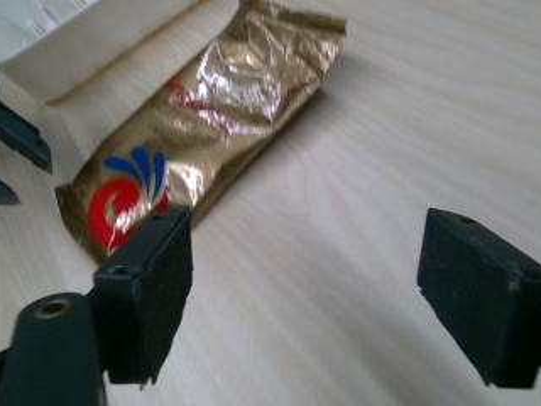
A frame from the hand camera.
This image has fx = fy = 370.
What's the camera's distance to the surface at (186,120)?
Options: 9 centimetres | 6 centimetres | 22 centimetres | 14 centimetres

22 centimetres

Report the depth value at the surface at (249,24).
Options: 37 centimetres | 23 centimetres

23 centimetres

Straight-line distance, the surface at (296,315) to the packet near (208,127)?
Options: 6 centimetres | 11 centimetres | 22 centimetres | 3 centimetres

11 centimetres

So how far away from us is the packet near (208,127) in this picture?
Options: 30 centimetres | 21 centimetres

21 centimetres

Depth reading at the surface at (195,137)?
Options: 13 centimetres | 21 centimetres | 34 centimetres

21 centimetres

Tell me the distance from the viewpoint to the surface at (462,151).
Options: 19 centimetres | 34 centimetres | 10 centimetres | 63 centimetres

19 centimetres

